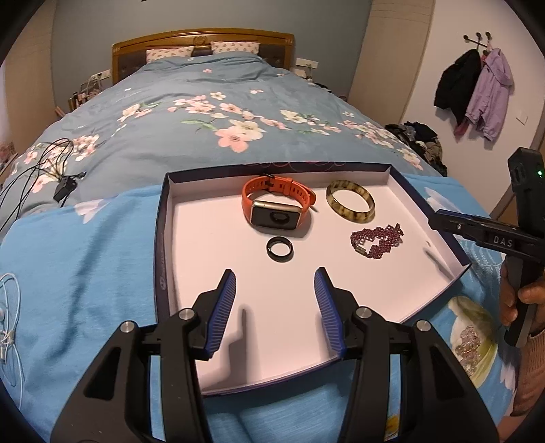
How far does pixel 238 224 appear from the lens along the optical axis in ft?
0.62

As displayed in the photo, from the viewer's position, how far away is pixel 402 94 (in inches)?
56.65

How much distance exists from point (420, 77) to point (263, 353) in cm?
214.3

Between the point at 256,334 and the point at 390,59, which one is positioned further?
the point at 390,59

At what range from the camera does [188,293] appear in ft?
0.45

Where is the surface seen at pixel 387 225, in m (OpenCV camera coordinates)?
(0.130, 0.007, 0.219)

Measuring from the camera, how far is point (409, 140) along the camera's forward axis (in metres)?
1.28

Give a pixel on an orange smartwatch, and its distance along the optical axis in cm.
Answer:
[277,206], 17.8 cm

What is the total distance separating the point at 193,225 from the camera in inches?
7.13

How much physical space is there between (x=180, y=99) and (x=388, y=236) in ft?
2.23

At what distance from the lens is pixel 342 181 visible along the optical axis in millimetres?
251

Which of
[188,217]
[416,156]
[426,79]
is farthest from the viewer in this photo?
[426,79]

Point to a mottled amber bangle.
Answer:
(350, 202)

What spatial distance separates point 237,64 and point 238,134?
1.38 m

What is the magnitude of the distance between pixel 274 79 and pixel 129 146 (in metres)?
1.28

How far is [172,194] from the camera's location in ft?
0.63

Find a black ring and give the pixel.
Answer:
(280,249)

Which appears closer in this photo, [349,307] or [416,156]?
[349,307]

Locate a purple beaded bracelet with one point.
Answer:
(376, 241)

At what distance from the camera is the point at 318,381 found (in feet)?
0.35

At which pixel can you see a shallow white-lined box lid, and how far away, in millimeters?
(272, 318), 136 millimeters

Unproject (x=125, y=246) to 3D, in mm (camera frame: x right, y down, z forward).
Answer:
(-131, 24, 149)
